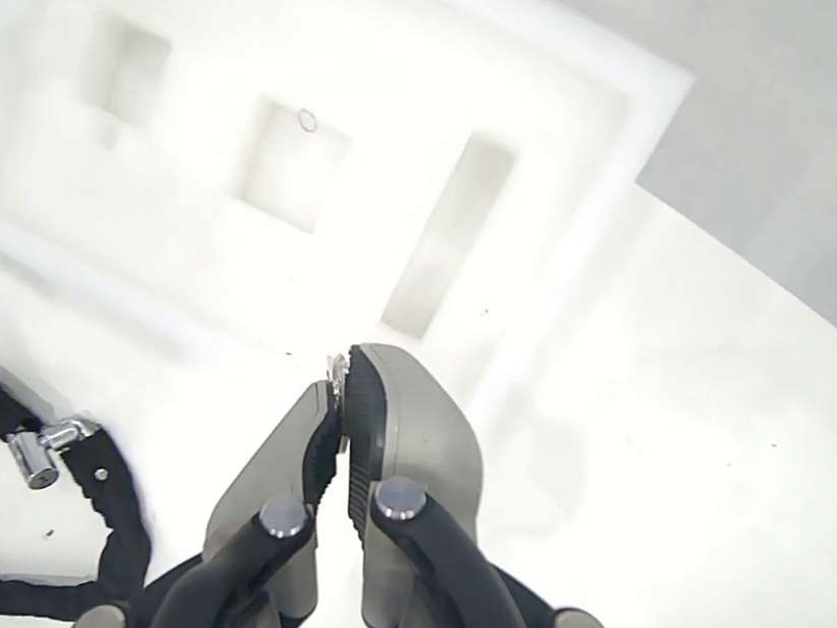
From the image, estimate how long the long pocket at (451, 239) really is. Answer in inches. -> I make the long pocket at (451, 239) about 4 inches.
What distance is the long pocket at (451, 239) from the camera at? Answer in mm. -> 229 millimeters from the camera.
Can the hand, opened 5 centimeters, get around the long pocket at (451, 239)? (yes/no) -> Yes
